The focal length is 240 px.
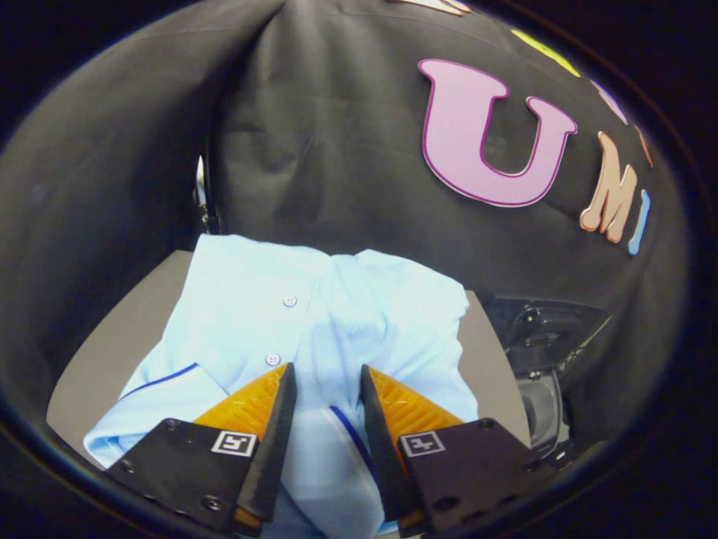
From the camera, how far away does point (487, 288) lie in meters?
0.527

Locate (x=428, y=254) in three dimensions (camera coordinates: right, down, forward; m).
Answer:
(0.141, -0.036, 0.484)

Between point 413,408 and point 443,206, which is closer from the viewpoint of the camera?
point 413,408

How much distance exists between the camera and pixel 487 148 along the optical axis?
1.106ft

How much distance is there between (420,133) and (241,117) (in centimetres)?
32.1

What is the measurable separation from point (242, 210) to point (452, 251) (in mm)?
432

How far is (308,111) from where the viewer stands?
32.8 centimetres

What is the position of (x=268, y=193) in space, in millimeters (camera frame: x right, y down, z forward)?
(-165, -165, 417)

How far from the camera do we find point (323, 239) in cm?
47.7

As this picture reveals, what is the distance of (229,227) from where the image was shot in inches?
17.89

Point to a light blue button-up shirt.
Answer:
[300, 314]

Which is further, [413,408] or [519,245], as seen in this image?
[519,245]

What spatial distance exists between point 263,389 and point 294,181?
15.71 inches

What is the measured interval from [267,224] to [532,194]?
0.538 metres

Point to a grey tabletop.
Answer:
(104, 358)

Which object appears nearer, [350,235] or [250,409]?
[250,409]

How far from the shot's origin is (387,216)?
44.2 centimetres

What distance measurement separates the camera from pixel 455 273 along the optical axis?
50.9cm

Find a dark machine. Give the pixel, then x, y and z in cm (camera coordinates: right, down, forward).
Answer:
[541, 337], at (33.2, 13.1, 33.2)

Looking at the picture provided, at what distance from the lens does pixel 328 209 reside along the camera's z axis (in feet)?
1.446
